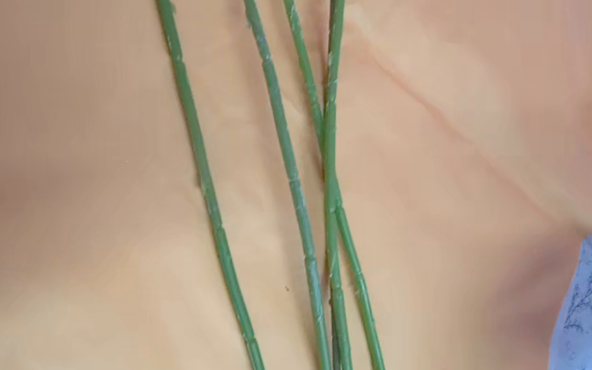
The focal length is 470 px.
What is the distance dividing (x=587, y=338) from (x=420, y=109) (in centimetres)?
25.6

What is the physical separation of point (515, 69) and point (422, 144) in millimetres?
113

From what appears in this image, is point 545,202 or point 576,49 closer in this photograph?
point 545,202

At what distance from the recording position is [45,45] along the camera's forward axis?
17.0 centimetres

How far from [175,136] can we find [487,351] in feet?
0.809

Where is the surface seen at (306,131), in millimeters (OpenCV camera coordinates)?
(5, -24, 235)

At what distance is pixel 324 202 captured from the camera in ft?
0.786

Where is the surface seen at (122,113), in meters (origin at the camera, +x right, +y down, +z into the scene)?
(-0.069, -0.026, 0.184)

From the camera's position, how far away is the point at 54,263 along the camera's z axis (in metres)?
0.167

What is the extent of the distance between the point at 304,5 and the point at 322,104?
0.046 meters

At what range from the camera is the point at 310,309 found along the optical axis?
0.760 ft

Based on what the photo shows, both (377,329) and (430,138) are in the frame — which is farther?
(430,138)

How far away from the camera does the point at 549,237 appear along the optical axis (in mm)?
359

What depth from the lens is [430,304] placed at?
28.3 cm

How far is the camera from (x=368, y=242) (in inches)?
10.10

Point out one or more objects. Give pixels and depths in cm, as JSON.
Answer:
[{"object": "stems", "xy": [270, 72], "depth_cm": 21.5}]

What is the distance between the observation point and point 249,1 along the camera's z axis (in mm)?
214

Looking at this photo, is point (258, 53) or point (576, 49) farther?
point (576, 49)
